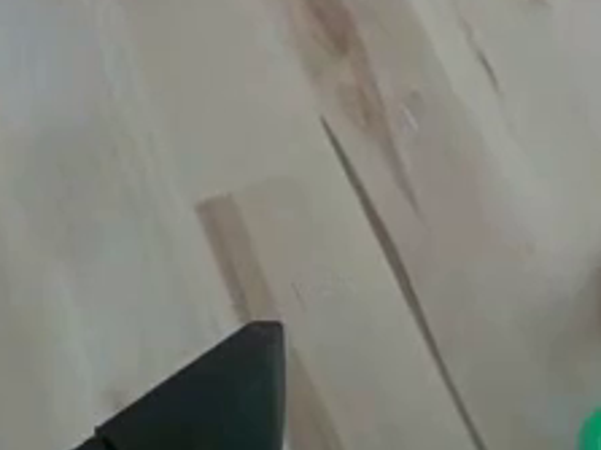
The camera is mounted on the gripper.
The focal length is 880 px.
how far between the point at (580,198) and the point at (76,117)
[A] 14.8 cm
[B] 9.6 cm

A

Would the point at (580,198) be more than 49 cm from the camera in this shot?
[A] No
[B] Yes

A

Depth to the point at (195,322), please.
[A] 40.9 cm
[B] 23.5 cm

B

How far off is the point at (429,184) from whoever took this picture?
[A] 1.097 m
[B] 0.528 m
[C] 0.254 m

C

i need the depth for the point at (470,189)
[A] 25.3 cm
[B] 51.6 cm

A

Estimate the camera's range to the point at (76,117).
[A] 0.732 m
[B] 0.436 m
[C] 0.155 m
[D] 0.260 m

D

